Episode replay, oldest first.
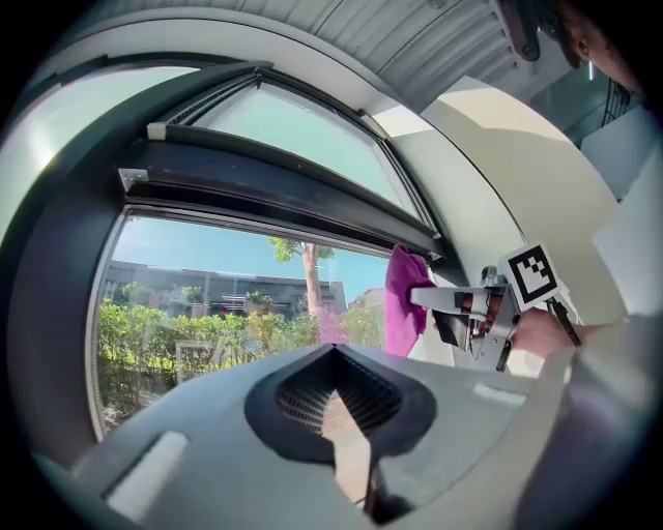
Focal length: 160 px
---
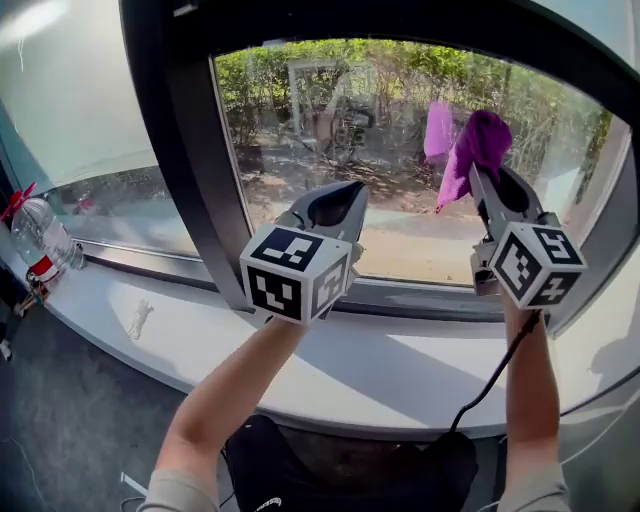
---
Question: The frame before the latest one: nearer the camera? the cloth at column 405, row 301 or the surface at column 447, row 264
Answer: The cloth at column 405, row 301.

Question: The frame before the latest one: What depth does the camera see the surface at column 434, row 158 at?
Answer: 0.624 m.

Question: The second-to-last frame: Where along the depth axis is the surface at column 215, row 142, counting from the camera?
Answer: 0.163 m.

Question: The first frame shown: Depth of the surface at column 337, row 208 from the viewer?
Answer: 0.288 m.

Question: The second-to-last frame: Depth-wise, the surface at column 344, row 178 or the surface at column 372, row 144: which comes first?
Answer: The surface at column 344, row 178.

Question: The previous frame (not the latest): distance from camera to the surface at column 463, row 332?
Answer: 0.164 m.

